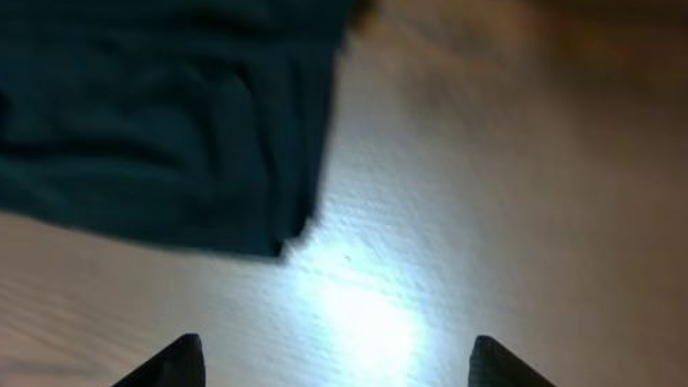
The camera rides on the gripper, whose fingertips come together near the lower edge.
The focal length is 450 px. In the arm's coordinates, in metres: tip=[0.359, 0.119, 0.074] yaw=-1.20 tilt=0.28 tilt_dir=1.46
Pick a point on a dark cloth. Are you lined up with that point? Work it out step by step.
Dark cloth: pixel (123, 96)
Where the gripper would land: (392, 233)
Offset right in the image: about -0.114 m
Offset up in the image: about 0.050 m
Image right, in the arm's axes = (cos(yaw), sin(yaw)) = (cos(-1.20), sin(-1.20)) = (0.362, -0.932)
Image up, in the arm's axes = (-sin(yaw), cos(yaw)) = (0.932, 0.362)
Move = offset right * image right + offset up * image up = -0.114 * (0.362, -0.932) + 0.050 * (0.932, 0.362) = (0.005, 0.124) m
Target = tip + move = (0.359, 0.119) + (0.005, 0.124) = (0.364, 0.243) m
Distance to move = sqrt(0.005^2 + 0.124^2) = 0.124 m
Lined up (within 0.02 m)? 0.124 >= 0.02, so no
